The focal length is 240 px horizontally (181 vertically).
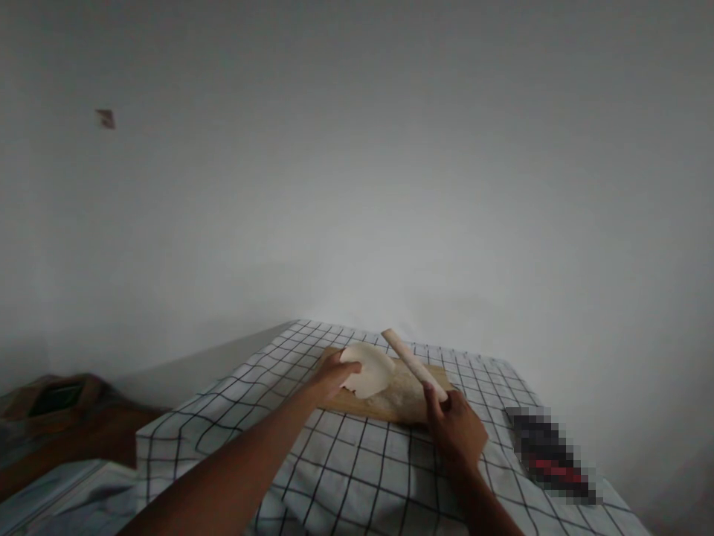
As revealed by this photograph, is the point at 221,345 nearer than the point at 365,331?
No

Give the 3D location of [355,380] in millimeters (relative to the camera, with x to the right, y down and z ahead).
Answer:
(-3, 291, 456)

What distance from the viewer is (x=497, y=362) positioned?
67.8 centimetres

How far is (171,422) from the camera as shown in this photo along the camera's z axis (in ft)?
1.159

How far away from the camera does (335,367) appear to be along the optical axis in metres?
0.434

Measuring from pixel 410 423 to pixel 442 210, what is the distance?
63.8 cm

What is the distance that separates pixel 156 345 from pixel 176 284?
371mm

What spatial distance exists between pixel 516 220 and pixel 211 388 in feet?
2.836

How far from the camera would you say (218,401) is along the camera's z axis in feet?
1.291

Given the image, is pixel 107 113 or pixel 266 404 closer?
pixel 266 404

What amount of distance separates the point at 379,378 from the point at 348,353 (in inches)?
3.44

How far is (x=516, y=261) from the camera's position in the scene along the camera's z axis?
25.55 inches

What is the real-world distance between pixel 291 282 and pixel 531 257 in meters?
0.694

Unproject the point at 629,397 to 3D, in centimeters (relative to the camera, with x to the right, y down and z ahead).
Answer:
(61.8, 39.1, 53.7)

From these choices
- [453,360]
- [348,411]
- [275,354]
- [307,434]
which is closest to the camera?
[307,434]

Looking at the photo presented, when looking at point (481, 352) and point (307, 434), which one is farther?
point (481, 352)

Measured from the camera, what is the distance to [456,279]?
26.81 inches

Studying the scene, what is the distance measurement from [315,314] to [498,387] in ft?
1.790

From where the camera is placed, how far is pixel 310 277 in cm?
73.7

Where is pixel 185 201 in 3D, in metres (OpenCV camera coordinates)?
(-0.555, -0.287, 0.757)

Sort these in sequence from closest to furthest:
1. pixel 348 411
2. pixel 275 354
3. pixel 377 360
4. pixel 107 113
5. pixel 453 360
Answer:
pixel 348 411 → pixel 377 360 → pixel 275 354 → pixel 453 360 → pixel 107 113

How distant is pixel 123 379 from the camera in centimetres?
102.7

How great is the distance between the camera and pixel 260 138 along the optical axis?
65.7cm
